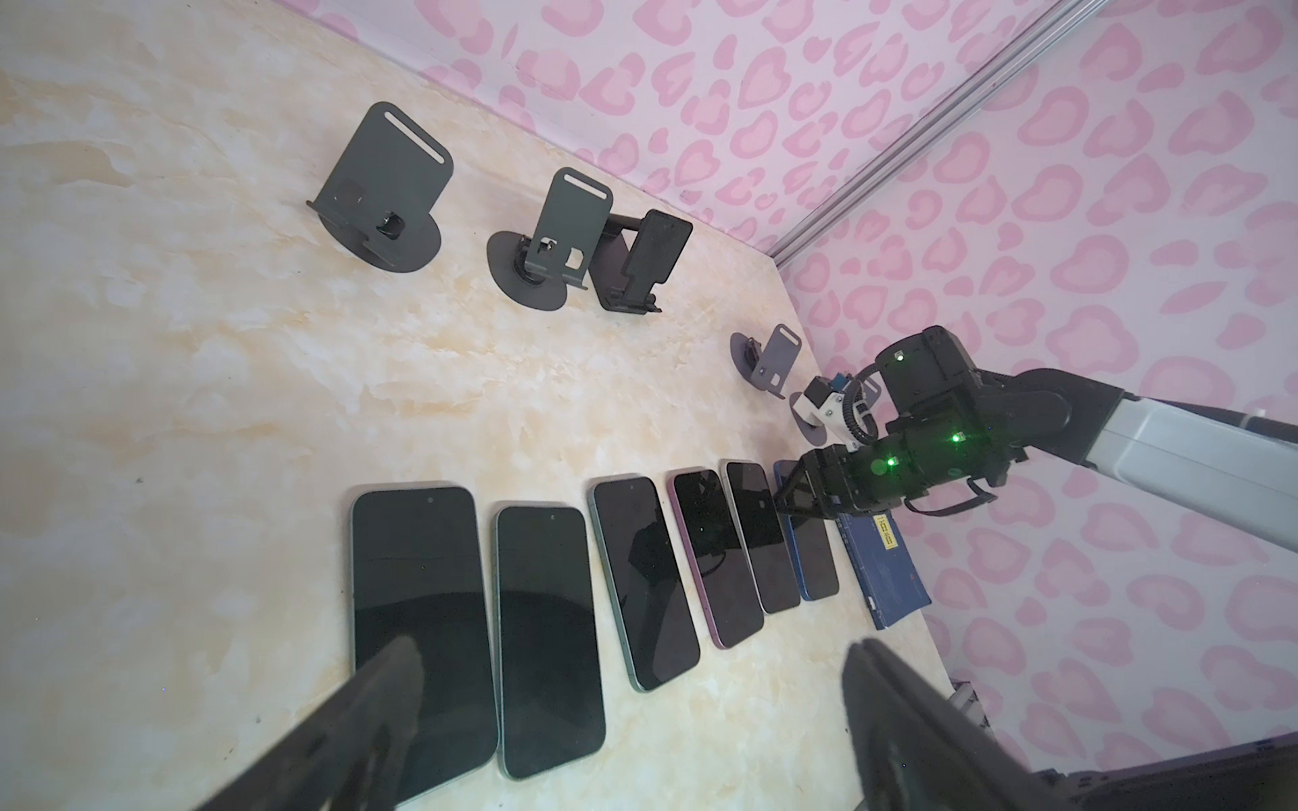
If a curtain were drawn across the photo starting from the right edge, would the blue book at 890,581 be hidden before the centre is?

yes

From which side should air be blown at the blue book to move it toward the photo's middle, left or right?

right

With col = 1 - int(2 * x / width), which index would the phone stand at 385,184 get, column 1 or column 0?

column 1

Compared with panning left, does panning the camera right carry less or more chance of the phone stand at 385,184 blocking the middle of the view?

less

